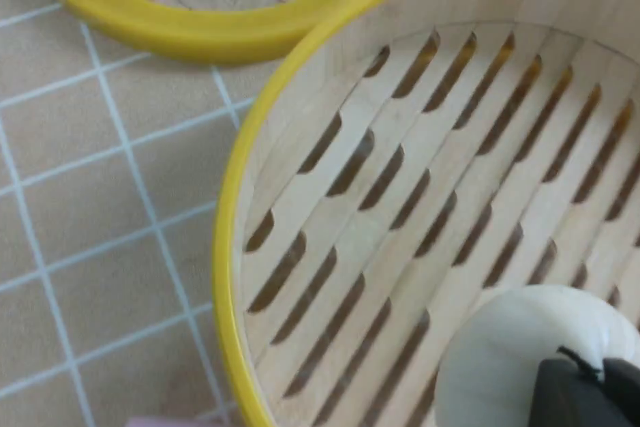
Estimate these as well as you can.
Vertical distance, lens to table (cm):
25.5
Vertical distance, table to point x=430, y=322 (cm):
3.0
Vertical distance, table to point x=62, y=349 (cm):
0.0
